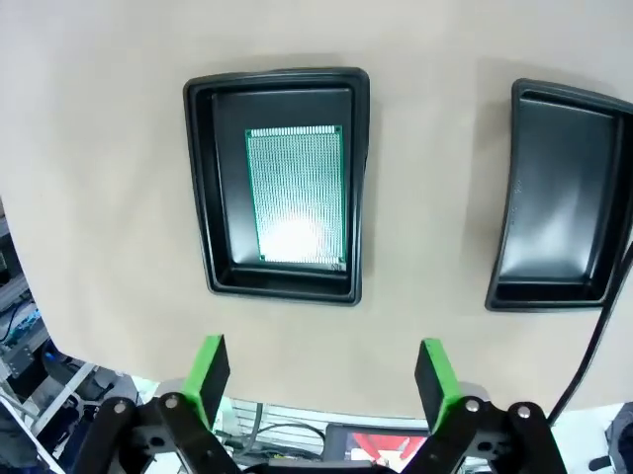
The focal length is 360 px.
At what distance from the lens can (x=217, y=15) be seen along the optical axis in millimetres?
238

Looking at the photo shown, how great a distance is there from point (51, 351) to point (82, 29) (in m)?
2.242

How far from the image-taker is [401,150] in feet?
0.868

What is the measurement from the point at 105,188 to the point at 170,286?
5.09 inches

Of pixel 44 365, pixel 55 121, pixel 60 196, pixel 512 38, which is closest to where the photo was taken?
pixel 512 38

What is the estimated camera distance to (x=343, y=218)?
294mm

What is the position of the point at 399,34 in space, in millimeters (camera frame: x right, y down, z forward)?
(62, -159, 226)

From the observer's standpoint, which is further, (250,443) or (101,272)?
(250,443)

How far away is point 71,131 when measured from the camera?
30.2cm

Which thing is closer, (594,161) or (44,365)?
(594,161)

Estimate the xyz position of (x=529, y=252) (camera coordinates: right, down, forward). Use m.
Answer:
(0.192, 0.005, 0.279)

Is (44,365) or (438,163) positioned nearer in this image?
(438,163)

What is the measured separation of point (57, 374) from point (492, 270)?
7.596 ft

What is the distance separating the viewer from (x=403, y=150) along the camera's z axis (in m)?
0.264

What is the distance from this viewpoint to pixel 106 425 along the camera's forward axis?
81 mm

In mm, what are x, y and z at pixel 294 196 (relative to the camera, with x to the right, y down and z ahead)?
(-18, -43, 294)

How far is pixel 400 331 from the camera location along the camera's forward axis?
33.6 cm

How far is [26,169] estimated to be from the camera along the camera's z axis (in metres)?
0.334

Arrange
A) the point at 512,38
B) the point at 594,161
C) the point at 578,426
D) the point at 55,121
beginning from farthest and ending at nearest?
1. the point at 578,426
2. the point at 55,121
3. the point at 594,161
4. the point at 512,38

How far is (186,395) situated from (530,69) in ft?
0.990

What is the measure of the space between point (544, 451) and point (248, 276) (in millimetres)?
286

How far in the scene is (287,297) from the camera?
30.6 cm

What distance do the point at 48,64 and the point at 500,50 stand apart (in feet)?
1.457
